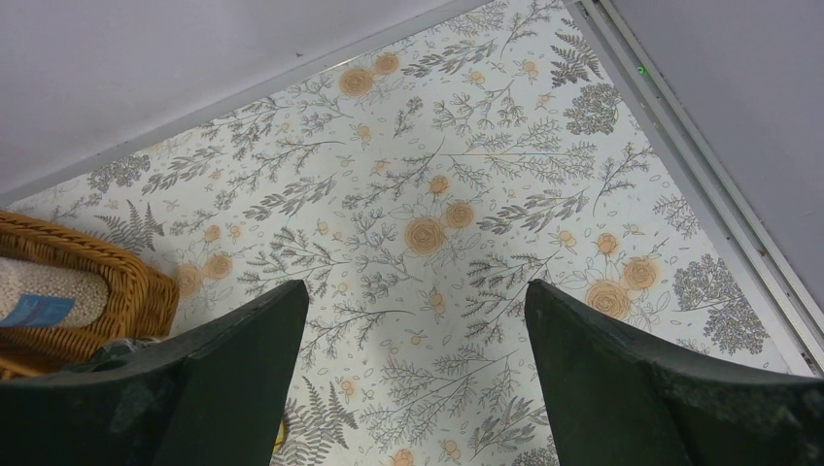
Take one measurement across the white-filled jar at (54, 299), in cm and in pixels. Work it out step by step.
Real span ≈ 5.5 cm
Edges: (54, 267), (54, 325)
Span in the image = 325 − 267 = 58 px
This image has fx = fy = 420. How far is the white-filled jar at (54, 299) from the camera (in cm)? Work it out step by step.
Depth = focal length × real span / span in the image = 420 × 5.5 / 58 = 39.8 cm
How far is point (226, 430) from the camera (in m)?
0.089
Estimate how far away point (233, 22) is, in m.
0.432
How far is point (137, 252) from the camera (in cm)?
46.5
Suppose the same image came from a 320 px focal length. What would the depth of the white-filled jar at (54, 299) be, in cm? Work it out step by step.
Depth = focal length × real span / span in the image = 320 × 5.5 / 58 = 30.3 cm
